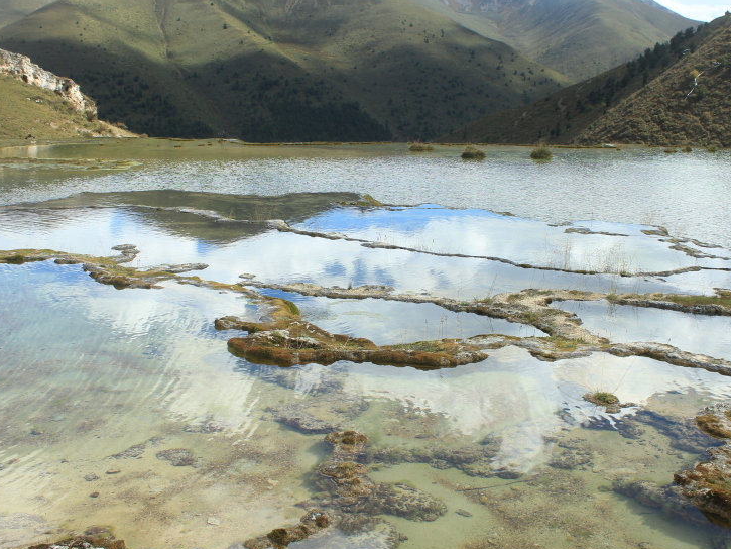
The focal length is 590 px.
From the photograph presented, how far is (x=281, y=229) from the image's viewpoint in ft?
58.0

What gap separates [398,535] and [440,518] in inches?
16.3

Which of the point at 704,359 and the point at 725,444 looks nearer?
the point at 725,444

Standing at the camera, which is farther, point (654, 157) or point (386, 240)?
point (654, 157)

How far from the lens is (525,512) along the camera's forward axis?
5.12 metres

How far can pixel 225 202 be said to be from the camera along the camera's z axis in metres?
23.2

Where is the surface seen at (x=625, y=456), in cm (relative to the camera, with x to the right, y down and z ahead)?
(259, 181, 589)

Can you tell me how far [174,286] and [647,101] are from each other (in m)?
69.6

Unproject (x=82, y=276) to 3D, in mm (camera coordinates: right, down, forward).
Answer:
(-6001, 24, 12612)

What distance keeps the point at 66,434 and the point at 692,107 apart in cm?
7051

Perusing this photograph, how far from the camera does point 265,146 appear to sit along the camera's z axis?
215 feet

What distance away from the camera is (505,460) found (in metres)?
5.87

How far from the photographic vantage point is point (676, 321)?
32.4 feet

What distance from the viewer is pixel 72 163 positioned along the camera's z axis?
37801 mm

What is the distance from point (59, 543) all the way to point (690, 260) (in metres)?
13.7

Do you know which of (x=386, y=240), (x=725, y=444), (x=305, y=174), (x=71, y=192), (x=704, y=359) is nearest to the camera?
(x=725, y=444)

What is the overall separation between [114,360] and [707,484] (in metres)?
7.31

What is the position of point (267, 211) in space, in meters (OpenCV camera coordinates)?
(-3.47, -2.25, 20.98)

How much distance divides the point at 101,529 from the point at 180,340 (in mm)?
4421

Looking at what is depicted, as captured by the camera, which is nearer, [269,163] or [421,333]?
[421,333]

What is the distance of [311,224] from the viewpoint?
18.6 meters

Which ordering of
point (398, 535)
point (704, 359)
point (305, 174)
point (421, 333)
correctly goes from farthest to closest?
point (305, 174)
point (421, 333)
point (704, 359)
point (398, 535)

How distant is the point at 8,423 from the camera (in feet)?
21.9
